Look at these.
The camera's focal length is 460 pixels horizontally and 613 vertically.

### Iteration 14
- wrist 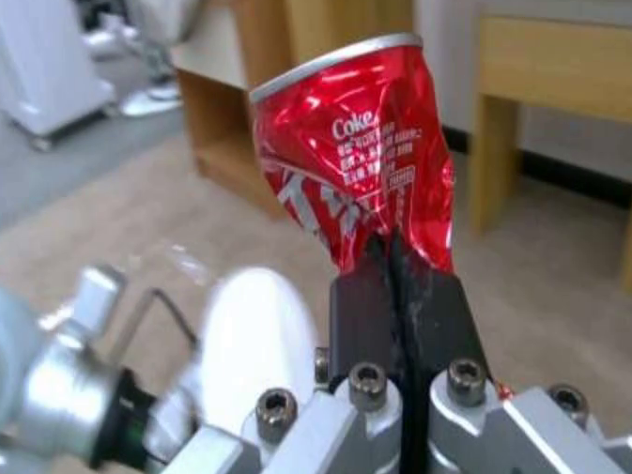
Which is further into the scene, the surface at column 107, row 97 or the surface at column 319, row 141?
The surface at column 107, row 97


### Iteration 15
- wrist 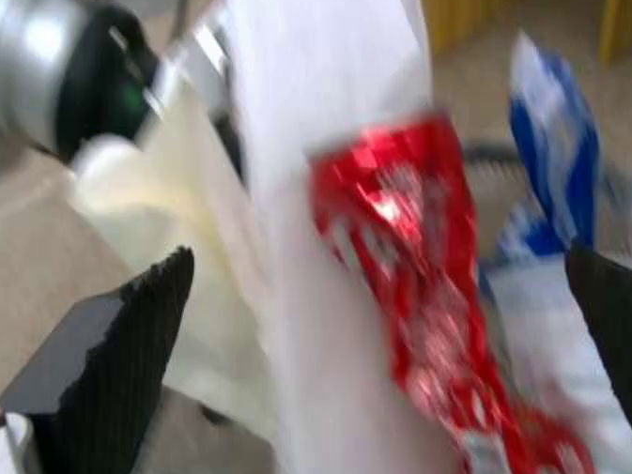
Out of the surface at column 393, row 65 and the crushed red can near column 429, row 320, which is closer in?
The crushed red can near column 429, row 320


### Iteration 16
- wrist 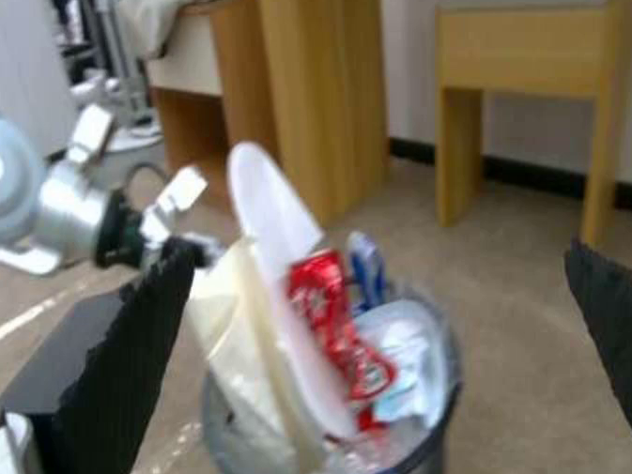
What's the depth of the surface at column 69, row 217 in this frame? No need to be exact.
468 millimeters

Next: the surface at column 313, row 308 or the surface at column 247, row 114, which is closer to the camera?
The surface at column 313, row 308

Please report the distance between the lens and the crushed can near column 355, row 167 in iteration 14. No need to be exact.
120 millimeters

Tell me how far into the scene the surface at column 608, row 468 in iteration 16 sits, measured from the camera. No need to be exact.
571 millimeters

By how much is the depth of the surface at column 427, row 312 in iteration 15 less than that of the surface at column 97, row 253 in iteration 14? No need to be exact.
1169 millimeters

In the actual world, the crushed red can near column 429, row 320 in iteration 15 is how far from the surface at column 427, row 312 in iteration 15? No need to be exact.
2 millimeters

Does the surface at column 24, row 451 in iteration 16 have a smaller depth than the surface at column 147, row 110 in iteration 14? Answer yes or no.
Yes

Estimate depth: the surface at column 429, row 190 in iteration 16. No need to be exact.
1275 millimeters

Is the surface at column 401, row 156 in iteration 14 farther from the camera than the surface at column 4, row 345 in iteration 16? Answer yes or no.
No

